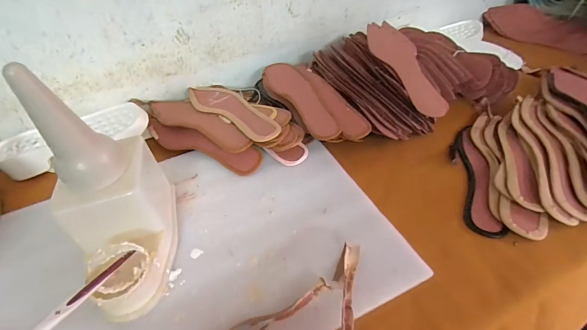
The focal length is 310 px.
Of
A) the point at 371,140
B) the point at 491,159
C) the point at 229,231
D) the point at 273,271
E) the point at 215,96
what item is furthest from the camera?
the point at 215,96

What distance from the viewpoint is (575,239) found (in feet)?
1.26

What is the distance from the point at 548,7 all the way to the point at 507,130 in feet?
1.98

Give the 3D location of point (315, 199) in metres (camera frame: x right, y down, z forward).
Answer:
(0.032, 0.050, 0.446)

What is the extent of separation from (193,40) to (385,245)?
0.51 metres

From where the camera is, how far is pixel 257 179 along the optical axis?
490 millimetres

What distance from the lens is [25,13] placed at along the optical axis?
471mm

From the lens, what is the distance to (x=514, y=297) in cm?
34.3

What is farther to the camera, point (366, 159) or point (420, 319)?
point (366, 159)

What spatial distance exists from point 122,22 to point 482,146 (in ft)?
2.09

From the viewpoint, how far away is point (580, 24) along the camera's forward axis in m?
0.80

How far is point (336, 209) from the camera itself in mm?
429

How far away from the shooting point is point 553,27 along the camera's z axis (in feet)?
2.70

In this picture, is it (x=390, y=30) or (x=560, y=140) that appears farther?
(x=390, y=30)

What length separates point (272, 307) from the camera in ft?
1.14

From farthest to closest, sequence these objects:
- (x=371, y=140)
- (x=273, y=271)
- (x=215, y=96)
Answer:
(x=215, y=96) → (x=371, y=140) → (x=273, y=271)

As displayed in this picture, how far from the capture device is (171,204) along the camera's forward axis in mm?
453

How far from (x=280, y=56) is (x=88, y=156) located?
46.8cm

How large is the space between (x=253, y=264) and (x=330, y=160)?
0.21 metres

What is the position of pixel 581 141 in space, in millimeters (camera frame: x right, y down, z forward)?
(429, -34, 461)

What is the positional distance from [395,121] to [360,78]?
11.4 centimetres

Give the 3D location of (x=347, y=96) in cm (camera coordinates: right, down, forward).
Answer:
(10.0, -12.7, 56.8)

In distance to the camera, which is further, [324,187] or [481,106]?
[481,106]
